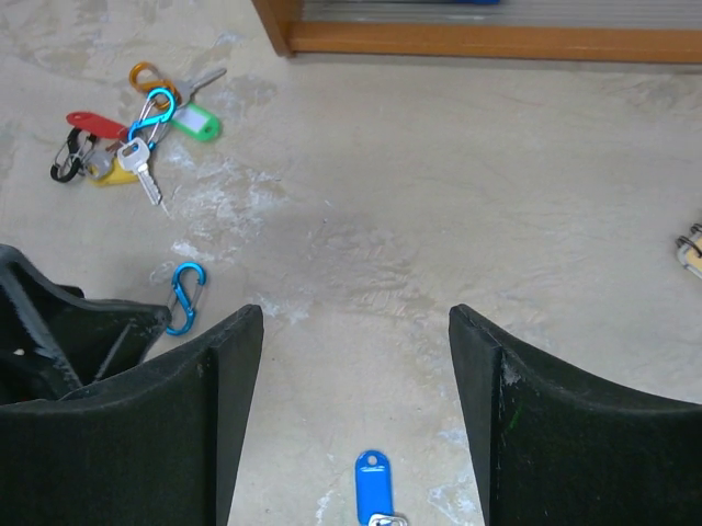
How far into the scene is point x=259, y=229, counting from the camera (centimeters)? It's 30.5 cm away.
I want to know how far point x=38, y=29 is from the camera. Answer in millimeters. I'd estimate 354 mm.
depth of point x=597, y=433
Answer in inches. Roughly 2.3 in from the viewpoint.
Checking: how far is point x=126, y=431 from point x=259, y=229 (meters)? Best guess: 0.250 m.
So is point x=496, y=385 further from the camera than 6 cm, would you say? yes
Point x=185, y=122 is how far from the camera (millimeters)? I'd say 321 mm.
